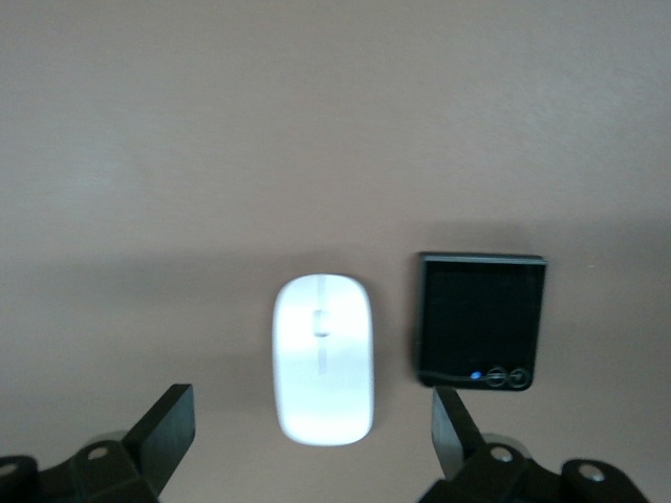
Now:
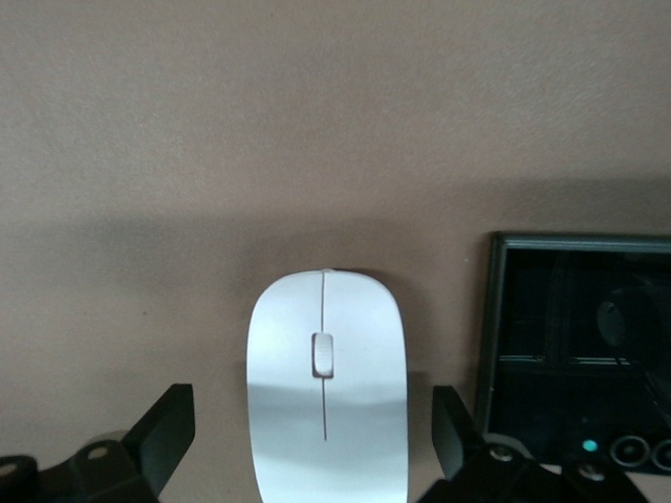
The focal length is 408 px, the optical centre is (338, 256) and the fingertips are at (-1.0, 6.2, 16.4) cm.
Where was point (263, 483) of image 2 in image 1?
[284, 403]
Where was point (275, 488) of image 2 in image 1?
[293, 404]
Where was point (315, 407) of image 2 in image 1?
[315, 354]
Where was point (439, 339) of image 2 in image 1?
[390, 314]
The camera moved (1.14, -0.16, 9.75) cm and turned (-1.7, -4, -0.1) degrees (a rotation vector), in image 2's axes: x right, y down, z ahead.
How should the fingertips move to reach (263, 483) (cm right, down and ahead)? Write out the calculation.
Same point in image 1: (284, 403)
Lens distortion: small
Corrected for the turn = (284, 403) rotated by (1.7, 4, 0.1) degrees = (313, 388)
Shift in y = 388 - 483 = -95 px
Pixels from centre = 388 - 256 = 132 px
Depth = (focal length · move down - pixels from centre · move ahead) / shift = (408 · (-0.16) - 132 · 9.75) / (-95) = (-65.28 - 1287) / (-95) = -1352.28 / (-95) = 14.2 cm
Right of the camera ≈ -2.7 cm
Down from the camera ≈ 8.0 cm
Offset = (right, down, depth) - fingertips = (-2.7, 8.0, 14.2) - (-1.0, 6.2, 16.4) = (-1.7, 1.8, -2.2) cm
Between the fingers? maybe
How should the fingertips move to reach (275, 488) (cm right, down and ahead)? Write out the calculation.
Same point in image 1: (293, 404)
Lens distortion: small
Corrected for the turn = (293, 404) rotated by (1.7, 4, 0.1) degrees = (322, 390)
Shift in y = 390 - 488 = -98 px
Pixels from centre = 390 - 256 = 134 px
Depth = (focal length · move down - pixels from centre · move ahead) / shift = (408 · (-0.16) - 134 · 9.75) / (-98) = (-65.28 - 1306.5) / (-98) = -1371.78 / (-98) = 14.0 cm
Right of the camera = (x - centre x) · depth / focal length = (275 - 338) · 14.0 / 408 = -2.2 cm
Down from the camera = (y - centre y) · depth / focal length = (488 - 256) · 14.0 / 408 = 8.0 cm
Offset = (right, down, depth) - fingertips = (-2.2, 8.0, 14.0) - (-1.0, 6.2, 16.4) = (-1.2, 1.8, -2.4) cm
Between the fingers? maybe
